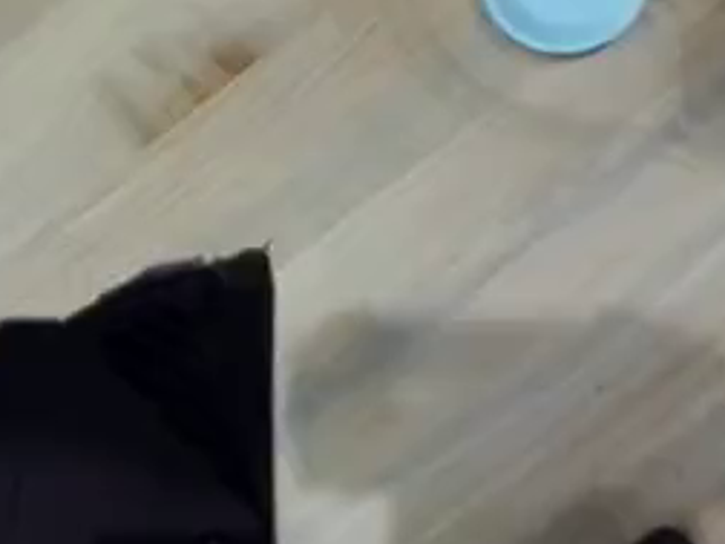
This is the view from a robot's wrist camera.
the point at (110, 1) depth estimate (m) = 0.524
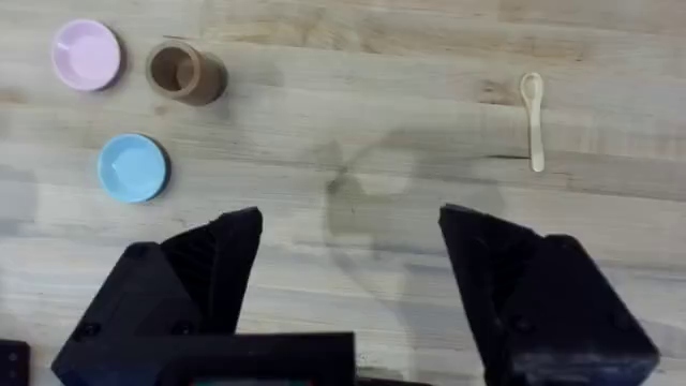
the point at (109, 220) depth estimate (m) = 0.463
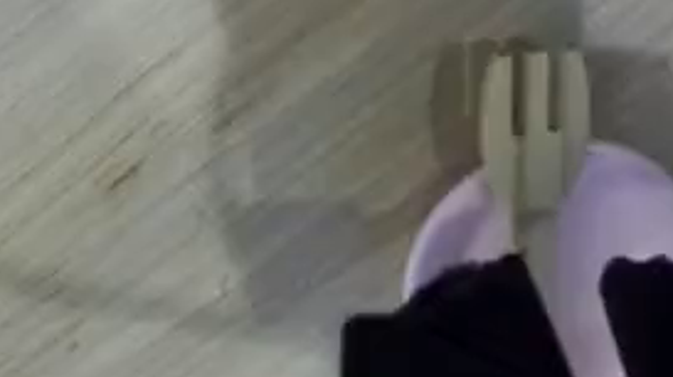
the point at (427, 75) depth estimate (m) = 0.216
